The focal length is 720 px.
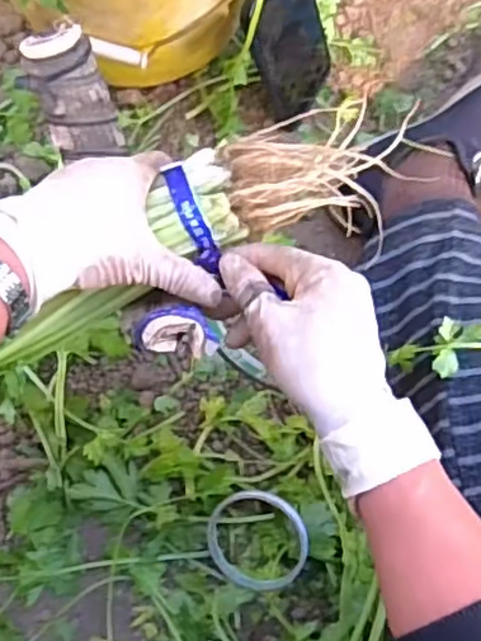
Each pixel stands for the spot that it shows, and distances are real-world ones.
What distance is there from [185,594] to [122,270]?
1.116ft

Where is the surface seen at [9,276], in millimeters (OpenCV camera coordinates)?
(-107, -21, 330)

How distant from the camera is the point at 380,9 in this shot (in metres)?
0.759

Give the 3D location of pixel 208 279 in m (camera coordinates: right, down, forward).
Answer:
(-0.019, -0.023, 0.416)

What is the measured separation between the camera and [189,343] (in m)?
0.392

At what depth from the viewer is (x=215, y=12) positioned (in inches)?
24.60

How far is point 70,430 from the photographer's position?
61.1cm

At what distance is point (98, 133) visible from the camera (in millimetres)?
461

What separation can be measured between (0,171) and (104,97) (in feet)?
0.829

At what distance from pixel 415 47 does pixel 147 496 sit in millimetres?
511

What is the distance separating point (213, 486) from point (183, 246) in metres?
0.262

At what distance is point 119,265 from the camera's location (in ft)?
1.262

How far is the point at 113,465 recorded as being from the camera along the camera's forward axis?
1.971 feet

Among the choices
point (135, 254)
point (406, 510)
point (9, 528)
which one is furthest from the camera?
point (9, 528)

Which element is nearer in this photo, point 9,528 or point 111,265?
point 111,265

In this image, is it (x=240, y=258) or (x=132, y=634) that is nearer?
(x=240, y=258)

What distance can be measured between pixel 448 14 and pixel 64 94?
18.73 inches

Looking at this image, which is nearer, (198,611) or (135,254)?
(135,254)

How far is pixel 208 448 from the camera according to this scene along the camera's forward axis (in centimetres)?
62.5

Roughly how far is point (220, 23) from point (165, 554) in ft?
1.515

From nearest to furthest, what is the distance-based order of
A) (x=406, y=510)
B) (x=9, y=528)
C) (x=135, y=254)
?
(x=406, y=510), (x=135, y=254), (x=9, y=528)

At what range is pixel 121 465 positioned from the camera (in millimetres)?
602

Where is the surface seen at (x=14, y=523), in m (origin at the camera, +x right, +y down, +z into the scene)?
(-0.193, 0.173, 0.593)
